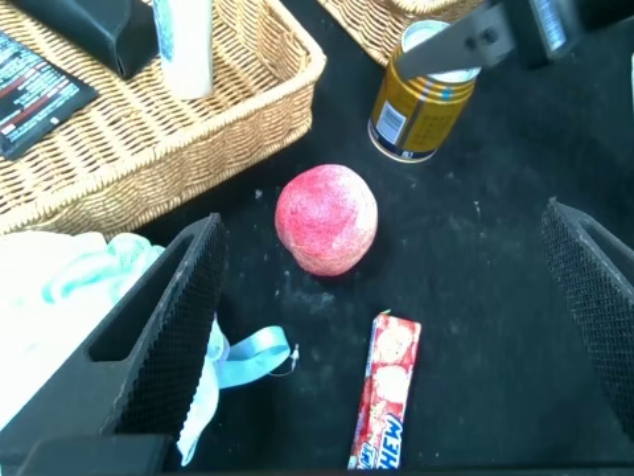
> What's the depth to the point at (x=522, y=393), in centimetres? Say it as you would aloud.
Twenty-nine centimetres.
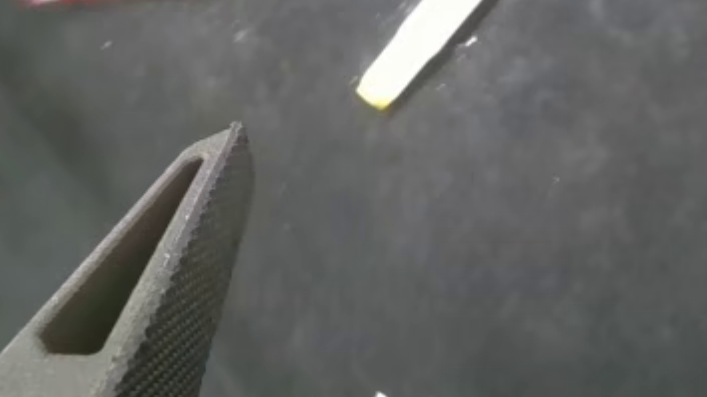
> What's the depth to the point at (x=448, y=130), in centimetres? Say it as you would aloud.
Twenty-six centimetres.
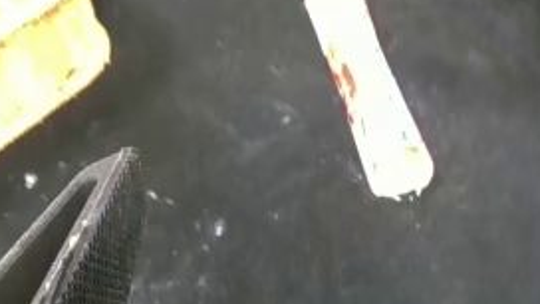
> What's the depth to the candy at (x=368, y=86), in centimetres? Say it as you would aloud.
Thirty-three centimetres.
